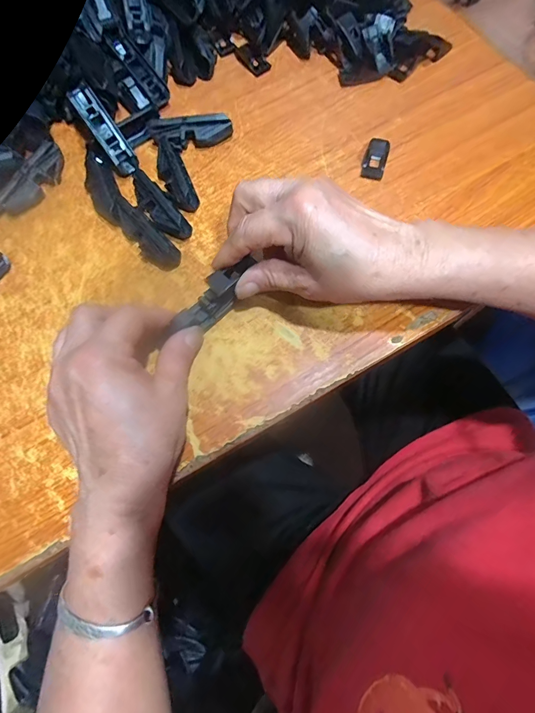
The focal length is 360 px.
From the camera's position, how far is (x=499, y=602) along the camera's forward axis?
0.183 metres

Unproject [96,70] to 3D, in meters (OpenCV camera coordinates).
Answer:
(-0.154, -0.257, 0.325)

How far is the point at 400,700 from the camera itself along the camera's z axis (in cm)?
17.0

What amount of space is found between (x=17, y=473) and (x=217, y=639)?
477 millimetres

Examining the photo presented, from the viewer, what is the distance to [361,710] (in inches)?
7.07

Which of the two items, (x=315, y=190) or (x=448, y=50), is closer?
(x=315, y=190)

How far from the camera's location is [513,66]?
34.6 centimetres

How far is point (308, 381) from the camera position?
263mm

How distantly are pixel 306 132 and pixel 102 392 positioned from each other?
0.295m

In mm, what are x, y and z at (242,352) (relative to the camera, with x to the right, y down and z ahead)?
(-19, -3, 273)

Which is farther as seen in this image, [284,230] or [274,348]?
[274,348]

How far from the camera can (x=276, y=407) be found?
0.849ft

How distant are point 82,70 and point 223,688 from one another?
77.7 centimetres

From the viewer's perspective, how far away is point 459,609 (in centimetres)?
19.0

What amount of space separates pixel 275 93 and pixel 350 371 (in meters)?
0.285

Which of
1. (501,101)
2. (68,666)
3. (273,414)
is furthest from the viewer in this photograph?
(501,101)

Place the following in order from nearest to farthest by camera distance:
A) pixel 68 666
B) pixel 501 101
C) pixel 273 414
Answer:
pixel 68 666, pixel 273 414, pixel 501 101

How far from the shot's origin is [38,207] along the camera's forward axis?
32.4 cm

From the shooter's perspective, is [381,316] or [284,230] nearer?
[284,230]

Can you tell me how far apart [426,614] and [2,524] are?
0.269 metres

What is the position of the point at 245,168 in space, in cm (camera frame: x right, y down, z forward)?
(-2.0, -16.9, 32.6)

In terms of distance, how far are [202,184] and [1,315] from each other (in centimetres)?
20.0

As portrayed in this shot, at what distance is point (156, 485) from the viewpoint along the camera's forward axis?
0.671 ft
